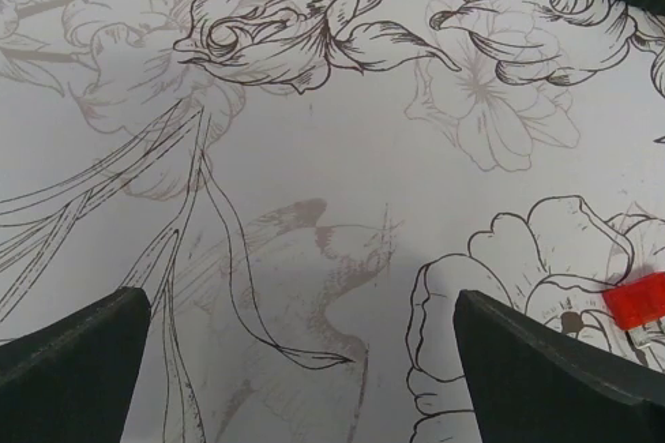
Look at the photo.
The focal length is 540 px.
| L/R of the small red fuse w.r.t. gripper | Right. |
